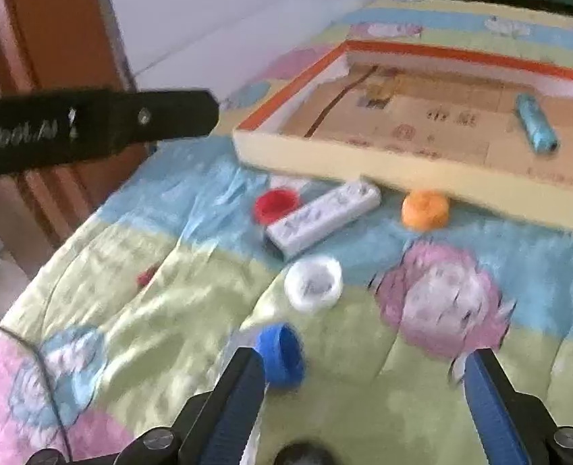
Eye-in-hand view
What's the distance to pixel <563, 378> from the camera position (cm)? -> 15.8 cm
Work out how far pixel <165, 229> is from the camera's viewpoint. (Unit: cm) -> 29.9 cm
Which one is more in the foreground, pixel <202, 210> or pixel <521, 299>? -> pixel <521, 299>
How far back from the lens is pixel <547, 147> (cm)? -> 27.8 cm
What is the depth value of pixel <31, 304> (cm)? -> 27.2 cm
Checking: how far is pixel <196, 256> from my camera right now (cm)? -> 26.9 cm
